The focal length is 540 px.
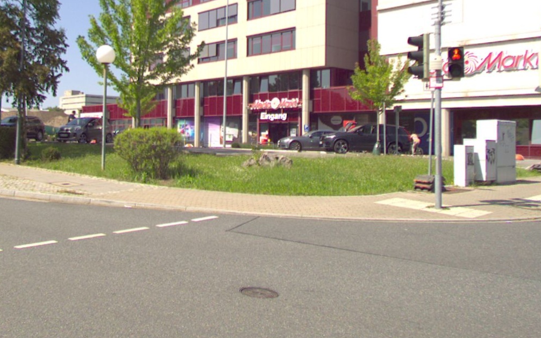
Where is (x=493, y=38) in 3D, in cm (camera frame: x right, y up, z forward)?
(1453, 847, 3716)

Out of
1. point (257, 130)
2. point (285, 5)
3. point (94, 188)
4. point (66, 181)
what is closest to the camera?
point (94, 188)

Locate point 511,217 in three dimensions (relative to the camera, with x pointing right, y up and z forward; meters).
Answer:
(3.89, -0.73, 9.56)

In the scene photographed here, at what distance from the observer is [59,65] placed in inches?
732

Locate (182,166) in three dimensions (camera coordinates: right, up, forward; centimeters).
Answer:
(-228, 5, 1381)

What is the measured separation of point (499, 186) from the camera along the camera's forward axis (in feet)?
46.1

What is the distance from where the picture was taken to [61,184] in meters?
12.1

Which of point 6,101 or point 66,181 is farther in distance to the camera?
point 6,101

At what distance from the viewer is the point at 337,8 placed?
155 feet

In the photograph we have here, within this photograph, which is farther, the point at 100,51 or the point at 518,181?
the point at 100,51

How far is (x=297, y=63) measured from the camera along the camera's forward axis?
1889 inches

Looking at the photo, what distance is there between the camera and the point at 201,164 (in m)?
15.4

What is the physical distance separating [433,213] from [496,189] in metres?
4.47

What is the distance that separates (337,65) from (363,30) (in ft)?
15.1

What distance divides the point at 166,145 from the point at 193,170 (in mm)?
942

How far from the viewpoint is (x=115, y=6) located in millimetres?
16704

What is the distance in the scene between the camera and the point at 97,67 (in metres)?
15.8

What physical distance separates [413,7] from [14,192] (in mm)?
36381

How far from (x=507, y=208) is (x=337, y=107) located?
37042 millimetres

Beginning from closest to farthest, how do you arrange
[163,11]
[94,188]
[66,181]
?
[94,188] < [66,181] < [163,11]

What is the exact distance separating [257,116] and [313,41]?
996 centimetres

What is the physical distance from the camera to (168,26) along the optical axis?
16041mm

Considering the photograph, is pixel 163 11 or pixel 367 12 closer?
pixel 163 11
